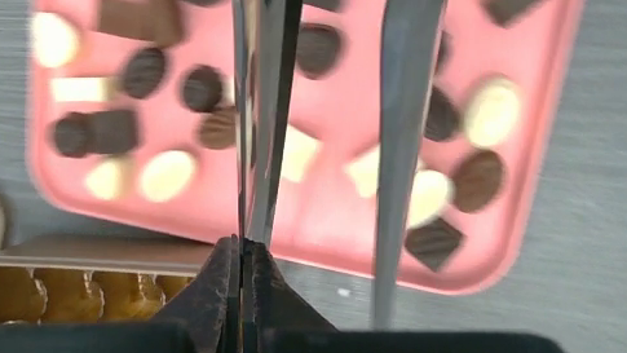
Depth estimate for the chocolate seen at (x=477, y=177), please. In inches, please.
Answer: The chocolate seen at (x=477, y=177) sits about 10.5 inches away.
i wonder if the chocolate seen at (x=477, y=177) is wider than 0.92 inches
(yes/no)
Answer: yes
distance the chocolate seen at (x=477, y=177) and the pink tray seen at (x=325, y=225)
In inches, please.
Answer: ~3.5 inches
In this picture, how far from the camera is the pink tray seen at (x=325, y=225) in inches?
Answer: The camera is 11.9 inches from the pink tray seen at (x=325, y=225).
